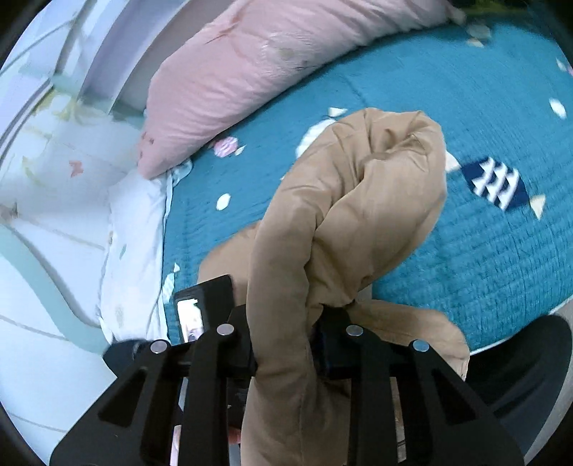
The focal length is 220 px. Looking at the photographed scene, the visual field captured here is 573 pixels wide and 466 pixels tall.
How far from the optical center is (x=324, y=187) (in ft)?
0.311

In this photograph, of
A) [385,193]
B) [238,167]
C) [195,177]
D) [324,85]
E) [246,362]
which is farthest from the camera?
[195,177]

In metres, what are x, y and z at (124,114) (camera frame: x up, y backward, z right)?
(0.662, -0.847, -0.903)

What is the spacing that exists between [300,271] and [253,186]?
0.361 m

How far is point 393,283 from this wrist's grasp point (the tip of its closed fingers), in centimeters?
15.5

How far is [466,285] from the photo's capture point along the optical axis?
0.561 feet

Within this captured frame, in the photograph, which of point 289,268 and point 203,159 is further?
point 203,159

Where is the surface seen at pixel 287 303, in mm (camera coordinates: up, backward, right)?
(-25, -77, 0)

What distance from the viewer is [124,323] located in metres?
0.504

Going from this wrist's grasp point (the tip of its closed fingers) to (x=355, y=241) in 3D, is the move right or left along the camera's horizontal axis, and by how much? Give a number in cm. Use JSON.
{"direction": "right", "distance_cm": 2.7}

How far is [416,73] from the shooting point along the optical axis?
0.829 ft

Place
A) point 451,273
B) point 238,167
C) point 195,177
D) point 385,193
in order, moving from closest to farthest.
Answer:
1. point 385,193
2. point 451,273
3. point 238,167
4. point 195,177

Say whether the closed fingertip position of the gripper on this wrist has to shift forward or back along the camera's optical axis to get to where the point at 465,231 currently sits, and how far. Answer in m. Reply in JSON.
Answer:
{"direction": "forward", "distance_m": 0.056}

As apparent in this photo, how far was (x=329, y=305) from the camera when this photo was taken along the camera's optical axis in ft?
0.296

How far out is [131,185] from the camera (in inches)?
25.22

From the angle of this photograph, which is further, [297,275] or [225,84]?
[225,84]

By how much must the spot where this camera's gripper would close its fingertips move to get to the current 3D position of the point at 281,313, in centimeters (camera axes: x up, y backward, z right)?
(0.8, 5.4, -0.3)

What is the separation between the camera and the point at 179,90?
421 millimetres

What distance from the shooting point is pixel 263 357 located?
0.230ft

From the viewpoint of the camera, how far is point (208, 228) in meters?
0.475

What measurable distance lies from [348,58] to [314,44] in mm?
98

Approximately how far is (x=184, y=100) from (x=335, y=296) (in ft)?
1.817

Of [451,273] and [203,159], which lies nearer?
[451,273]

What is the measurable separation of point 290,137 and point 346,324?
0.381 meters

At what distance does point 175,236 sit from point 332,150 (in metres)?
0.571

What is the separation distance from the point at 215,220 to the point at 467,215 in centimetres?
45.7

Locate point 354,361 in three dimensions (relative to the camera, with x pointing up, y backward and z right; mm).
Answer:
(-43, -62, 23)
